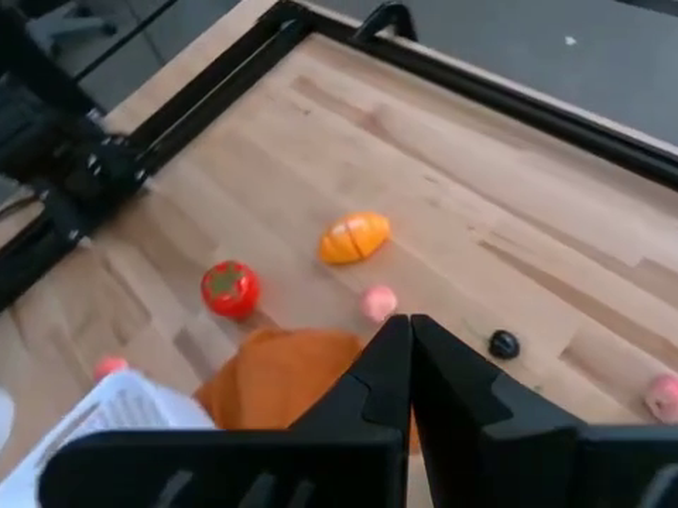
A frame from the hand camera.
Which horizontal direction in the frame should the gripper slide to line up with the white basket at (127,402)?
left
Which way across the photo must the pink fruit at (674,397) be dragged so that it reaches the white basket at (127,402)? Answer right or left.
left
which way vertically in the image should the gripper go to move toward the pink fruit at (674,397), down or up?
down
